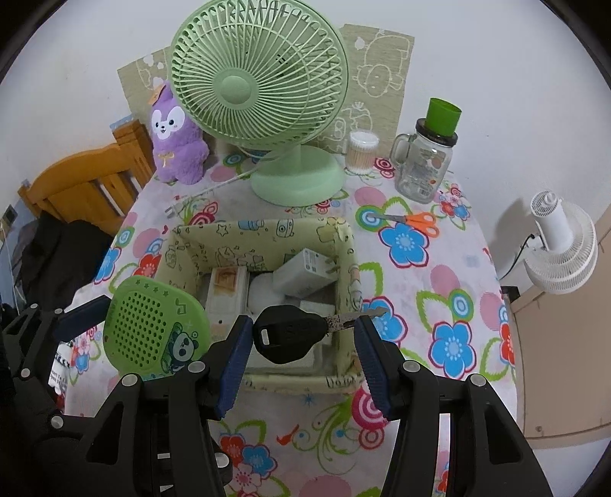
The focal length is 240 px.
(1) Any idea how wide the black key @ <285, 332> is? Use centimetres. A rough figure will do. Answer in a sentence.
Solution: Edge to edge, the black key @ <285, 332> spans 3 cm.
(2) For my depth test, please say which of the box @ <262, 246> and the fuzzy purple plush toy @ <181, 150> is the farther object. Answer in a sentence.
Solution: Of the pair the box @ <262, 246> and the fuzzy purple plush toy @ <181, 150>, the one farther out is the fuzzy purple plush toy.
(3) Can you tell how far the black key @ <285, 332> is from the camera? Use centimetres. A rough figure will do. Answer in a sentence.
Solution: In camera coordinates, the black key @ <285, 332> has a depth of 12 cm.
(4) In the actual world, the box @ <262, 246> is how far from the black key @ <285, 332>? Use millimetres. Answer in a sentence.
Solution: The Euclidean distance from the box @ <262, 246> to the black key @ <285, 332> measures 150 mm.
